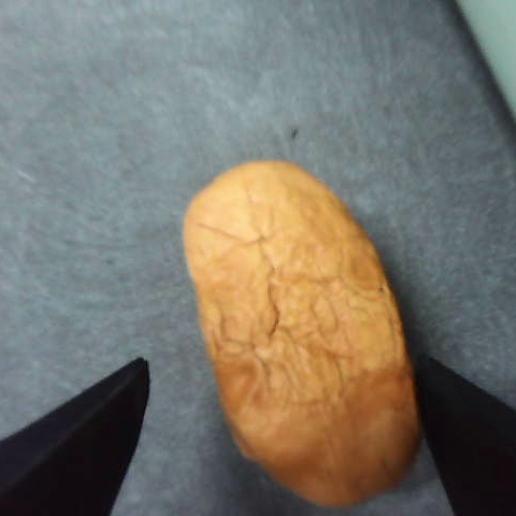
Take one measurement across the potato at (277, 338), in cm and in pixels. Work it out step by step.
True span ≈ 4.7 cm
Edge pixels: (209, 357), (395, 308)
Apparent span = sqrt((395 - 209)^2 + (357 - 308)^2) = 192 px
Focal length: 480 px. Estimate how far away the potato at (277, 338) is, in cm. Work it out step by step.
Depth = focal length * true span / apparent span = 480 * 4.7 / 192 = 11.8 cm
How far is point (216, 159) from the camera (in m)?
0.181
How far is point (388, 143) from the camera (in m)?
0.182
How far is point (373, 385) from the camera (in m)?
0.112
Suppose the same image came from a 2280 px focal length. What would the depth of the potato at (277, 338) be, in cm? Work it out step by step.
Depth = focal length * true span / apparent span = 2280 * 4.7 / 192 = 55.8 cm
